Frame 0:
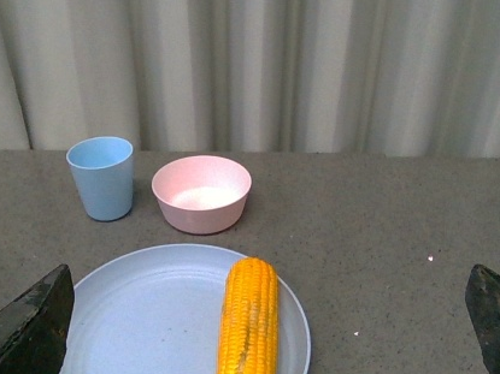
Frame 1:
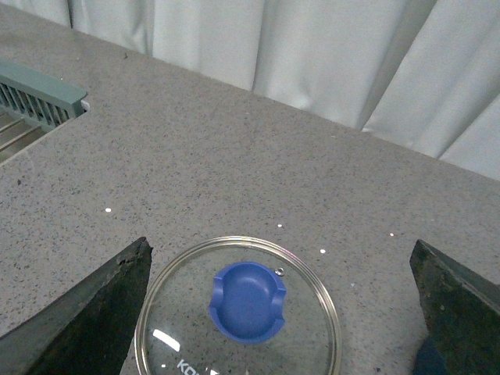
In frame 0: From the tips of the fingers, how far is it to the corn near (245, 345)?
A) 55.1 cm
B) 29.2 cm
B) 29.2 cm
